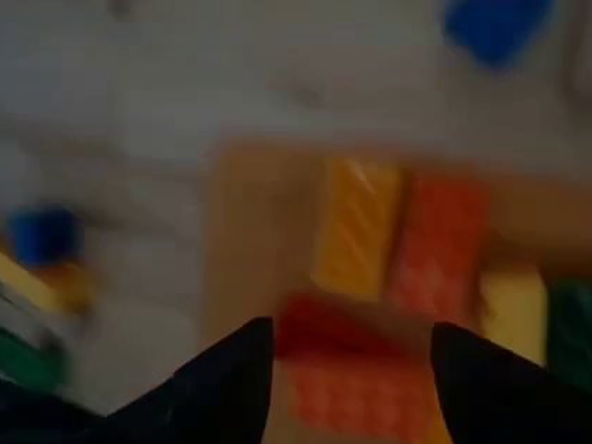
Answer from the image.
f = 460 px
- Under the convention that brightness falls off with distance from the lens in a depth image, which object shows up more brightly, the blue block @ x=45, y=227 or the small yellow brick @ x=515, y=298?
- the small yellow brick
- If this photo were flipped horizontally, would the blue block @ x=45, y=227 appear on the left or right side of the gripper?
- right
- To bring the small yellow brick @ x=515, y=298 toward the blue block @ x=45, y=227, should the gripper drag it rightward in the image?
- no
